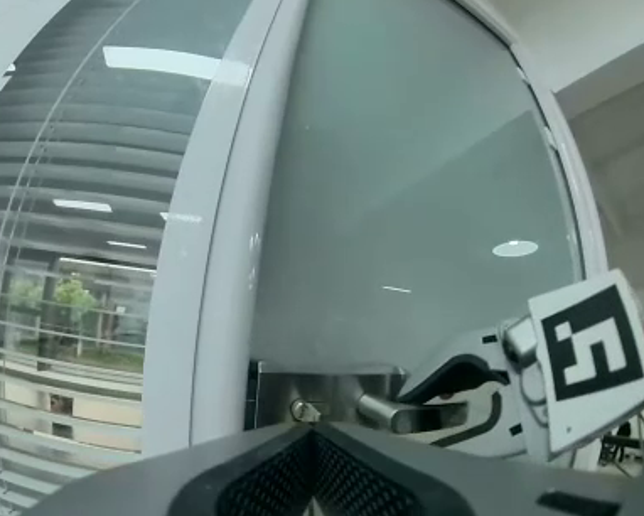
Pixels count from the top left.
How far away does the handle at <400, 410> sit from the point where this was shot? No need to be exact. Approximately 18 centimetres.
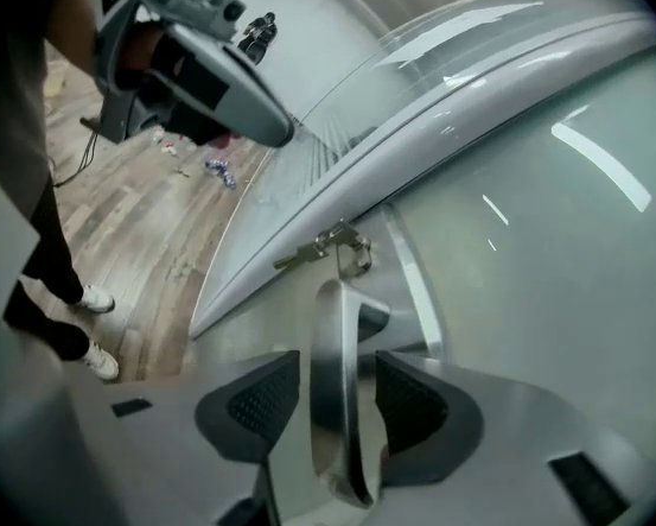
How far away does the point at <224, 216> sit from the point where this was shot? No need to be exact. Approximately 132 centimetres.
